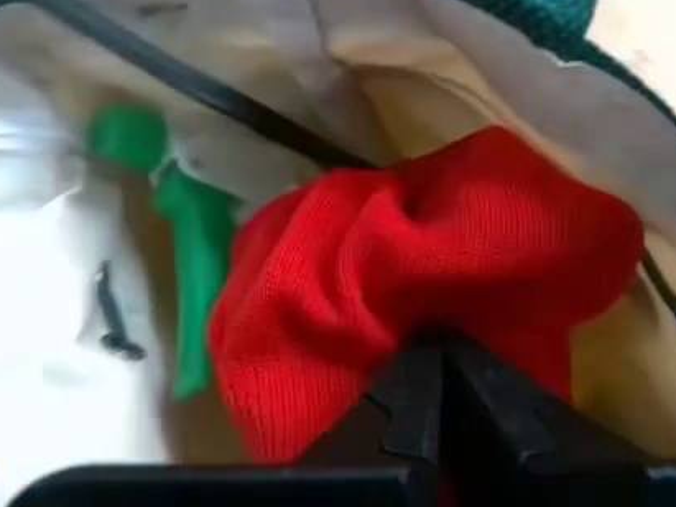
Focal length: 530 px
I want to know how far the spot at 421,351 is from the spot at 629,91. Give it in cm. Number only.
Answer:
5.3
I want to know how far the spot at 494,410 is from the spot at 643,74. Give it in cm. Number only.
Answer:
19.7
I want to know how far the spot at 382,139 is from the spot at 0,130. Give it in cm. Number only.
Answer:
8.0
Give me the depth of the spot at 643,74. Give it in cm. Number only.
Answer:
20.5
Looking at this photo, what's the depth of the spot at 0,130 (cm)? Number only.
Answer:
11.8
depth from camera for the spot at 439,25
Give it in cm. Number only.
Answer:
9.1
